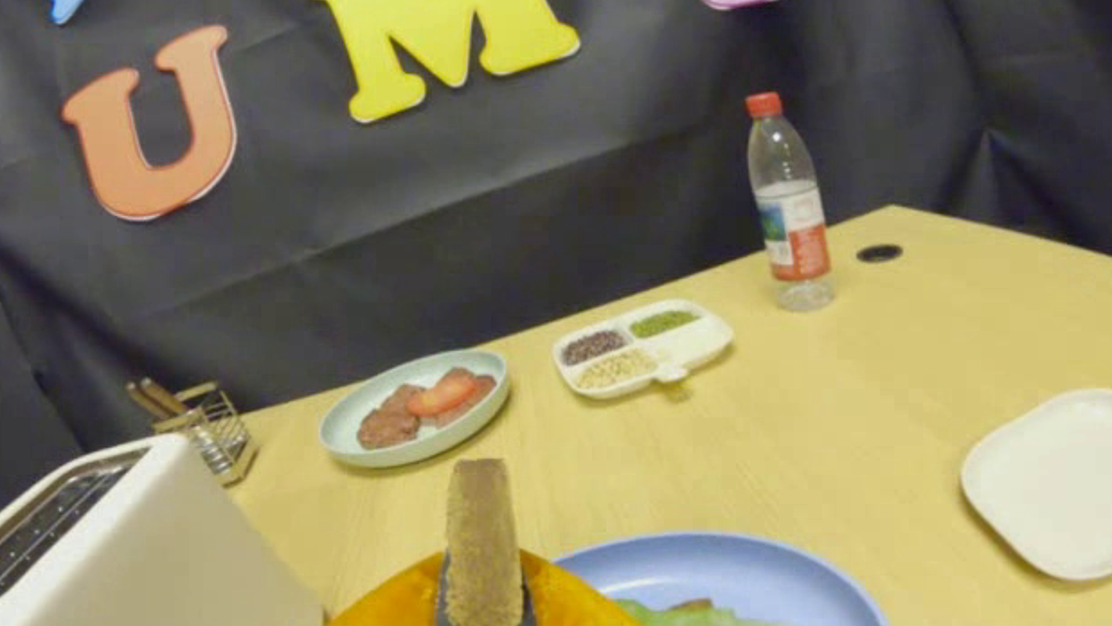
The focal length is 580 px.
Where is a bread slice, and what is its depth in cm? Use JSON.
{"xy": [481, 558], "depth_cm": 11.5}
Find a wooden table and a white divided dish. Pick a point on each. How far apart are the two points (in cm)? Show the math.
Wooden table: pixel (923, 360), depth ≈ 36.2 cm
White divided dish: pixel (643, 346), depth ≈ 55.4 cm
Offset across the image ≈ 19.1 cm
Depth offset = 55.4 − 36.2 = 19.2 cm
Total distance = √(offset across the image² + depth offset²) = √(19.1² + 19.2²) = 27.1 cm
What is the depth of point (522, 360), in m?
0.676
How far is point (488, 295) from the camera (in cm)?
86.2
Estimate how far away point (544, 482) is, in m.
0.398
